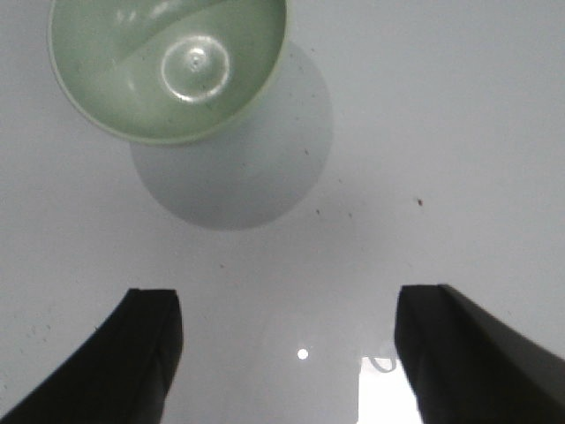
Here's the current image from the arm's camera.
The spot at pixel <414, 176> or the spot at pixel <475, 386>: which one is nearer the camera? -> The spot at pixel <475, 386>
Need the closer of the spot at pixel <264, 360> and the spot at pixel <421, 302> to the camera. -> The spot at pixel <421, 302>
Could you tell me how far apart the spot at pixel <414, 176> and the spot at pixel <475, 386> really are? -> 20.7 cm
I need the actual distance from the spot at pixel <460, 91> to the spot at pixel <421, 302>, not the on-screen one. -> 21.6 cm
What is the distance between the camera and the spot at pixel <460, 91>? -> 27.9 cm
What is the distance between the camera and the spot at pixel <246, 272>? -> 27.5 cm
